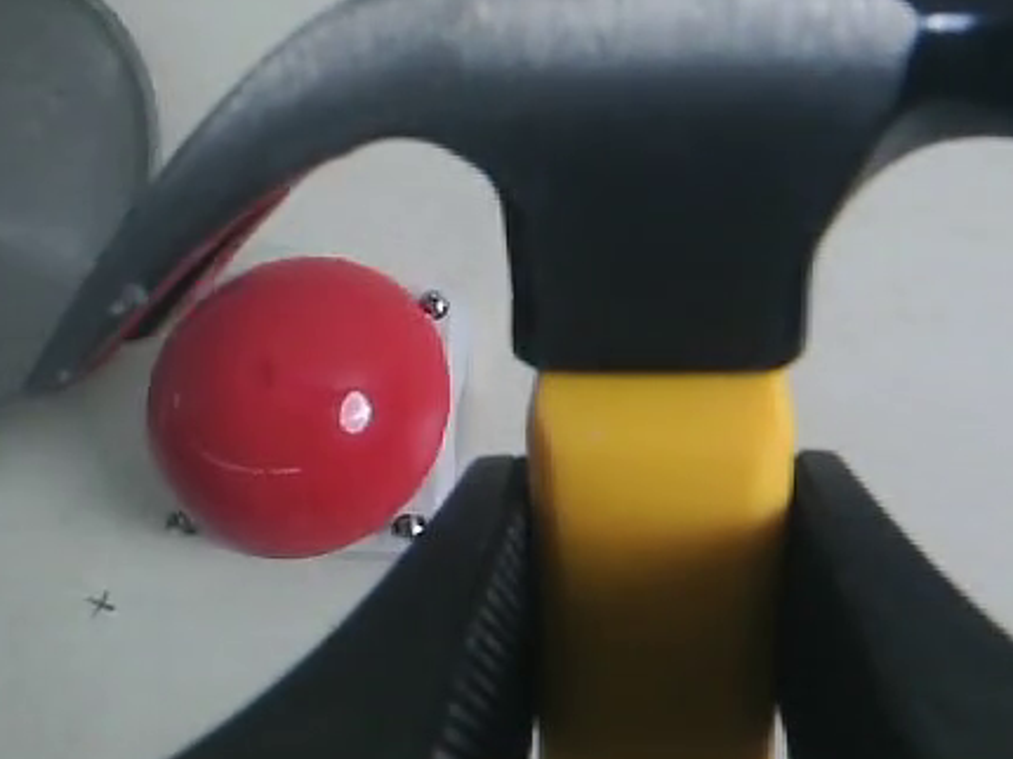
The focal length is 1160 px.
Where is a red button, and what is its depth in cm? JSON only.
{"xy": [298, 404], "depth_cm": 33.6}
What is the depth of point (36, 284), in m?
0.44
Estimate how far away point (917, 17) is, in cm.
9.1
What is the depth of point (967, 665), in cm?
7.8
